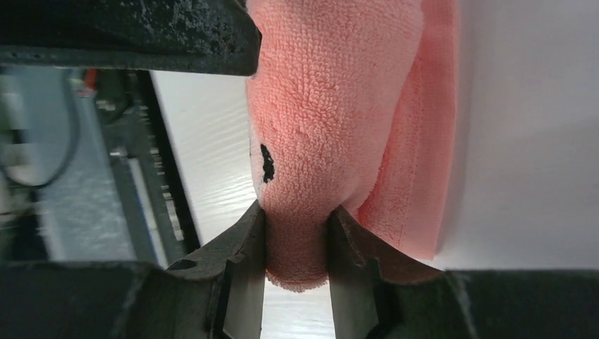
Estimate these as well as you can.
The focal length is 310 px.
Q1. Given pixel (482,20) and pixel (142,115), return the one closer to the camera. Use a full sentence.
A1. Looking at pixel (482,20) and pixel (142,115), what sits nearer the lens is pixel (482,20).

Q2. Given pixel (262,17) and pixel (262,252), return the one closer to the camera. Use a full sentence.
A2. Looking at pixel (262,17) and pixel (262,252), what sits nearer the lens is pixel (262,17).

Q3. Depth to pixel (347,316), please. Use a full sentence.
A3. The camera sees pixel (347,316) at a depth of 96 mm.

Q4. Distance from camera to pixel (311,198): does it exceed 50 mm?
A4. Yep.

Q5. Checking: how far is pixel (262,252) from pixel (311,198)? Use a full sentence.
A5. The segment joining pixel (262,252) and pixel (311,198) has a length of 33 mm.

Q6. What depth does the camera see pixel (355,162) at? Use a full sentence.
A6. The picture puts pixel (355,162) at a depth of 110 mm.

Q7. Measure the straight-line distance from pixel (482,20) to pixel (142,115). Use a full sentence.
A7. From pixel (482,20) to pixel (142,115) it is 276 mm.

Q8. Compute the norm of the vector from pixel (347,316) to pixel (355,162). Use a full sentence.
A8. Going straight from pixel (347,316) to pixel (355,162) covers 51 mm.

